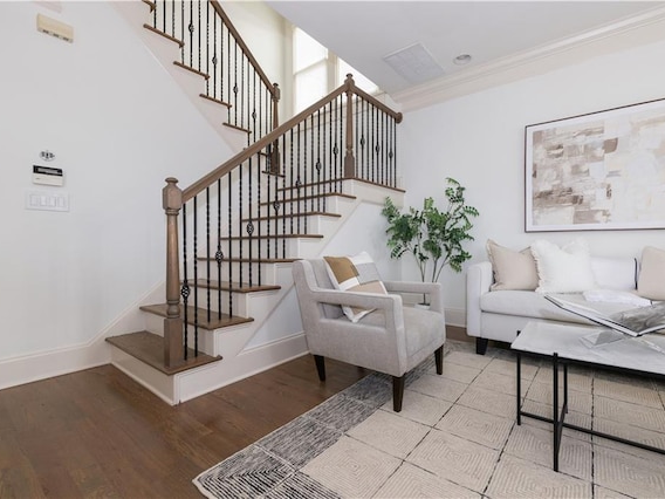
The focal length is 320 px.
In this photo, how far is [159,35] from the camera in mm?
2969

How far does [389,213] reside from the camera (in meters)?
3.58

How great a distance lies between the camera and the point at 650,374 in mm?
1193

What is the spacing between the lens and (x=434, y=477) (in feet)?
4.20

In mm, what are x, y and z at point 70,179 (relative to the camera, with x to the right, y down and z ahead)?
(-1939, -517, 2447)

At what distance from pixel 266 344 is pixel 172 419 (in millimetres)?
805

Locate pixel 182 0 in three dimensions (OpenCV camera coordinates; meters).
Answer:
(-1.64, -2.73, 3.59)

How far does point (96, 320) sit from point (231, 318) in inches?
46.3

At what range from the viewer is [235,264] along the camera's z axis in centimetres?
294

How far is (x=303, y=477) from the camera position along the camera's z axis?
1301mm

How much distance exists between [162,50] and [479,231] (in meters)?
3.57

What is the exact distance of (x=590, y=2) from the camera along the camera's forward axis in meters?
2.47

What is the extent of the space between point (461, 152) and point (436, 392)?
2.65 meters

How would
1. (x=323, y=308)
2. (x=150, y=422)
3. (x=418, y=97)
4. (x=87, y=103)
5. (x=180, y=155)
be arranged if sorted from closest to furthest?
(x=150, y=422)
(x=323, y=308)
(x=87, y=103)
(x=180, y=155)
(x=418, y=97)

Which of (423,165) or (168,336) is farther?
(423,165)

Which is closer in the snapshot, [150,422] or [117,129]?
[150,422]

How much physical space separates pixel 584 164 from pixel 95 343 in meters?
4.38

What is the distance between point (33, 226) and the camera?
2.28 metres

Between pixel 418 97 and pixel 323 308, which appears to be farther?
pixel 418 97

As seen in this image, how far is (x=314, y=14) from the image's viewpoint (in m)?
2.62

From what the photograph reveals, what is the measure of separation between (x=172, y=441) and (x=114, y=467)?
9.4 inches

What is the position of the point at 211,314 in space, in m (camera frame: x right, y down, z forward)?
(-0.90, 0.48, 2.43)

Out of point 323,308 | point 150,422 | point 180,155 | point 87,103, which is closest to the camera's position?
point 150,422
